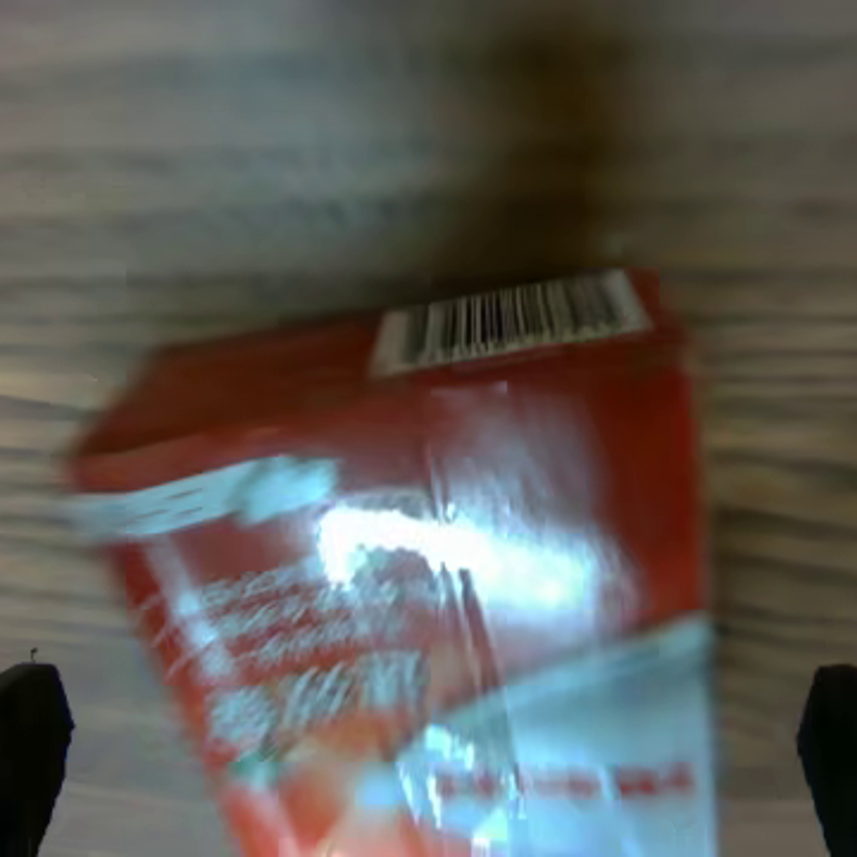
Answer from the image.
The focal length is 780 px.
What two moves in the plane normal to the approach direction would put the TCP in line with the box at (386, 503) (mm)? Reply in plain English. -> Pointing the fingers straight at the box at (386, 503) calls for a shift of 4 mm to the left and 28 mm up.
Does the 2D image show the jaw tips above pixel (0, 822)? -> Yes.
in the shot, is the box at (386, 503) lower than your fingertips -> No.
